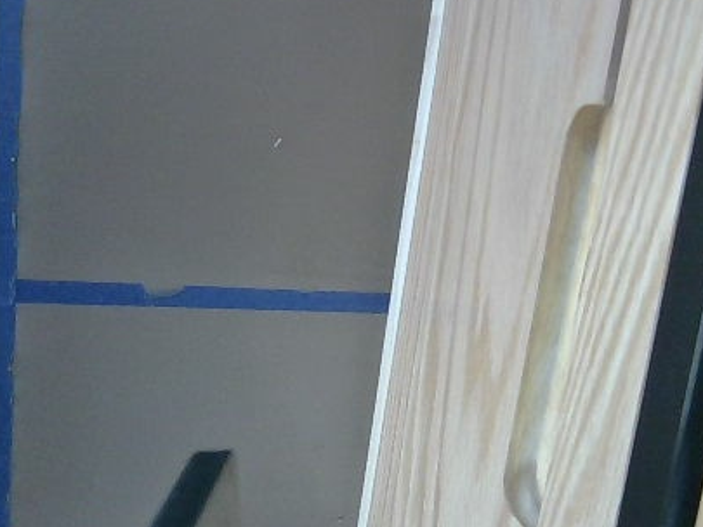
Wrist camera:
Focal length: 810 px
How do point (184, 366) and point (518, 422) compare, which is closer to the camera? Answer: point (518, 422)
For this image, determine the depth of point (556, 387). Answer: about 23.5 centimetres
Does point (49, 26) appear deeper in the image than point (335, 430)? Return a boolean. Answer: false
